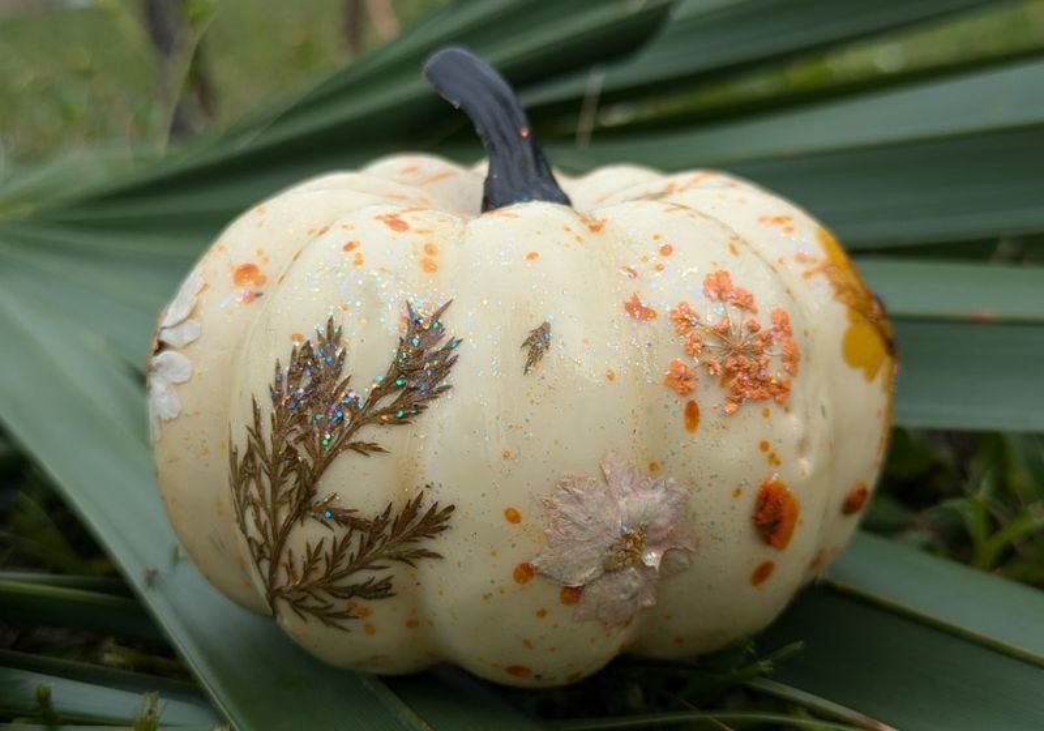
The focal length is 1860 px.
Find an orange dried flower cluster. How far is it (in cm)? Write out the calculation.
Position in the image: (736, 346)
Edge pixels: (680, 302), (790, 390)
Span in pixels = √((790 - 680)² + (390 - 302)²) = 141 px
Physical span ≈ 2.1 cm
Depth = focal length × physical span / span in pixels = 1860 × 2.1 / 141 = 27.7 cm
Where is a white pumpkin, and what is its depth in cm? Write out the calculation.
Position in the image: (520, 411)
Edge pixels: (154, 422), (890, 406)
Span in pixels = √((890 - 154)² + (422 - 406)²) = 736 px
Physical span ≈ 10.9 cm
Depth = focal length × physical span / span in pixels = 1860 × 10.9 / 736 = 27.5 cm
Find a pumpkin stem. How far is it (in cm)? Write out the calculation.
Position in the image: (495, 128)
Edge pixels: (448, 47), (539, 200)
Span in pixels = √((539 - 448)² + (200 - 47)²) = 178 px
Physical span ≈ 3.0 cm
Depth = focal length × physical span / span in pixels = 1860 × 3.0 / 178 = 31.3 cm
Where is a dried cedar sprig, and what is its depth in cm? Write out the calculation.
Position in the image: (313, 449)
Edge pixels: (295, 611), (407, 303)
Span in pixels = √((407 - 295)² + (611 - 303)²) = 328 px
Physical span ≈ 4.8 cm
Depth = focal length × physical span / span in pixels = 1860 × 4.8 / 328 = 27.2 cm
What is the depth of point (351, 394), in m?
0.27
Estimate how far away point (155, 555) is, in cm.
32.6
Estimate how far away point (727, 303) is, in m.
0.28
